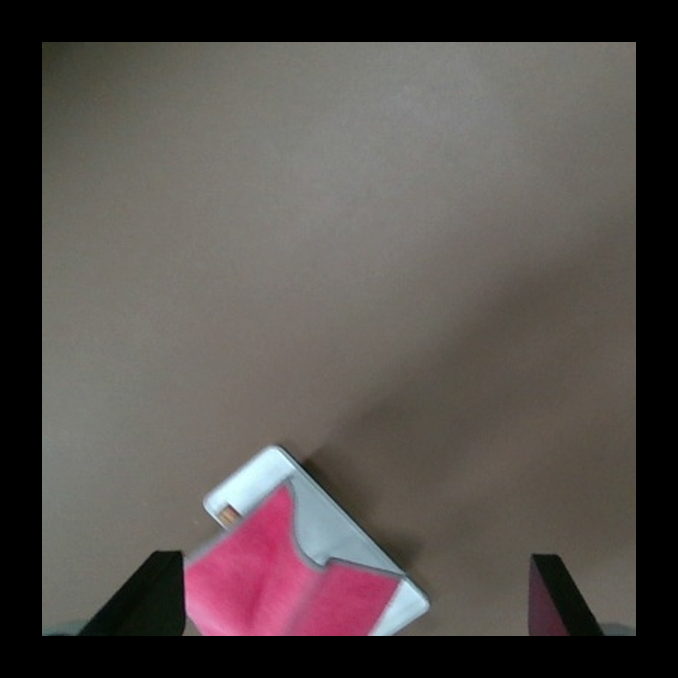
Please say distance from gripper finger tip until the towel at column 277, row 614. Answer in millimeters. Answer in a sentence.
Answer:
Distance is 344 mm.
